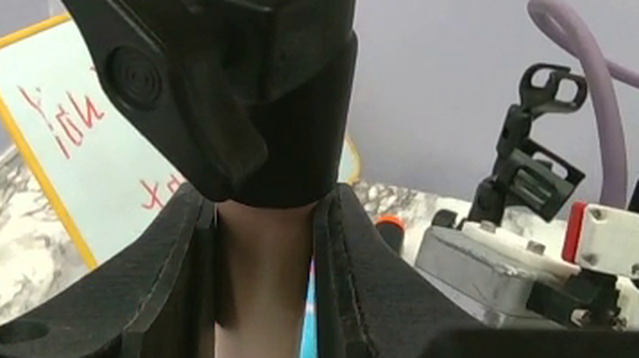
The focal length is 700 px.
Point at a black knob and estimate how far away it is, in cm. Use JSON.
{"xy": [154, 49], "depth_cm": 8.2}
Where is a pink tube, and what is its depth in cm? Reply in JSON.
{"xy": [265, 244], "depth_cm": 12.2}
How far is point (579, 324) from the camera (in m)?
0.201
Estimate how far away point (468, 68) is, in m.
0.752
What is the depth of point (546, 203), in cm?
46.1
